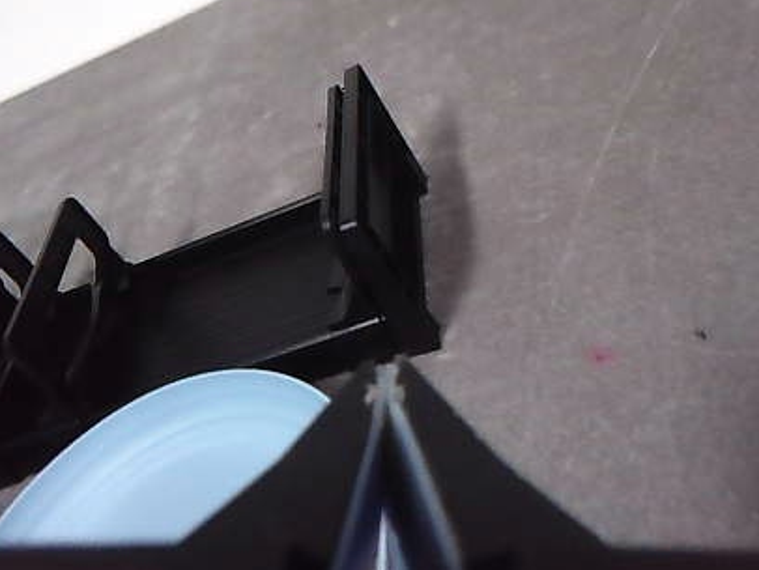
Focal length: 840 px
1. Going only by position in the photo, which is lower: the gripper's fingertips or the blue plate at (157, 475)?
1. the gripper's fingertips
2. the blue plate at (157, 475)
2.
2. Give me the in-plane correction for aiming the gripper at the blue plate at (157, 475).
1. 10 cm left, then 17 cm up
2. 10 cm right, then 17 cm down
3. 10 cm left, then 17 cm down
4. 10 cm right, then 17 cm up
3.
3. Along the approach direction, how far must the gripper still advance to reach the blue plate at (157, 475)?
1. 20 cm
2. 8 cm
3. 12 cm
1.
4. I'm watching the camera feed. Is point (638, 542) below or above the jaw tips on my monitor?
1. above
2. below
2.
